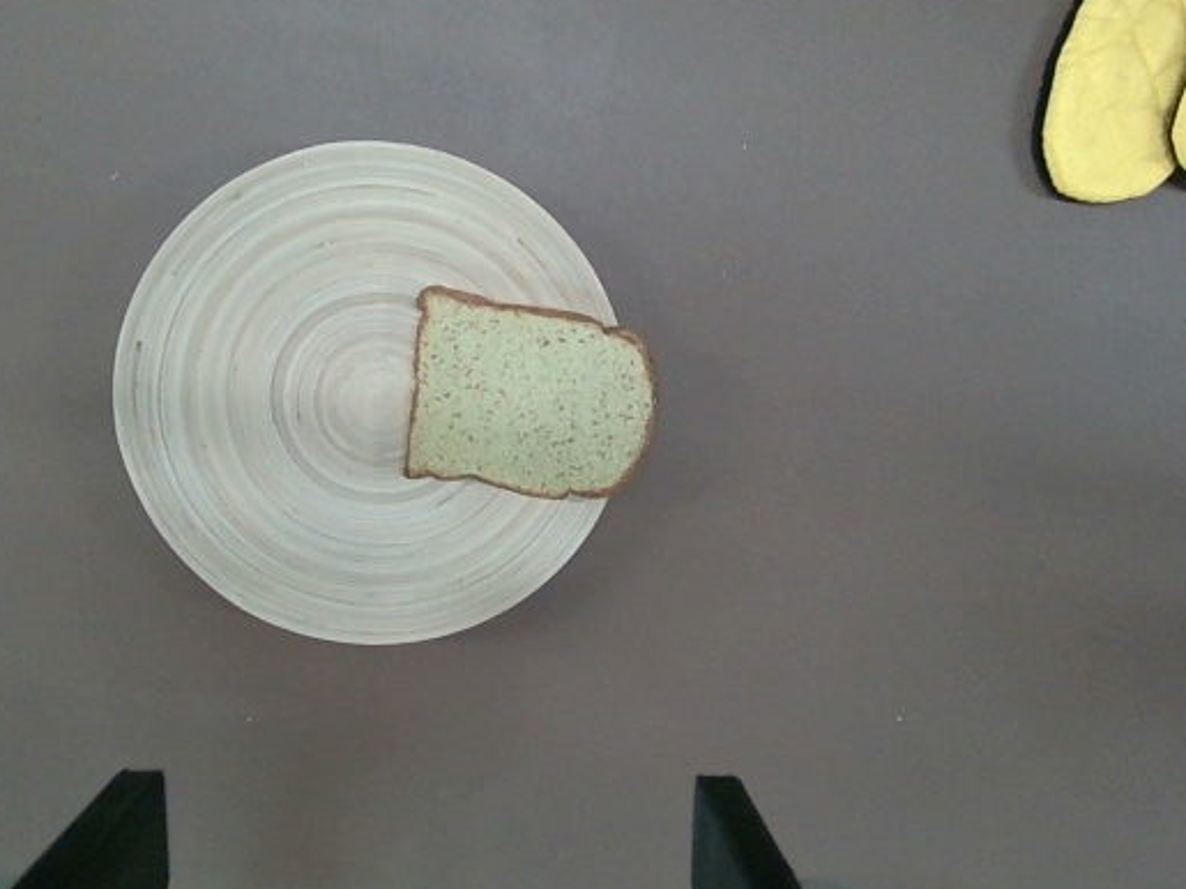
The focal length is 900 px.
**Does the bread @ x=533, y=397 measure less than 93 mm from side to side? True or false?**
False.

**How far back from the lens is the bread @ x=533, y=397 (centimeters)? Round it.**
Around 52 cm.

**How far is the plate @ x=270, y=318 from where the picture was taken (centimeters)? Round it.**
Around 53 cm.

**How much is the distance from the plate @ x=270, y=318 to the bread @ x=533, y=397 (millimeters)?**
Around 164 mm.

